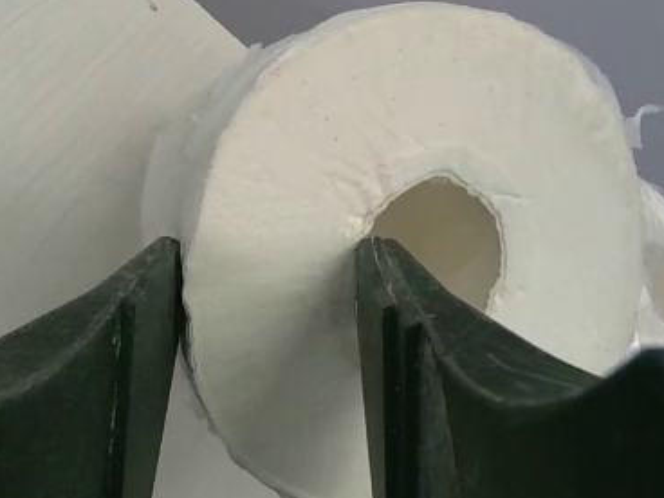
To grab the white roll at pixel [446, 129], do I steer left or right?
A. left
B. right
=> B. right
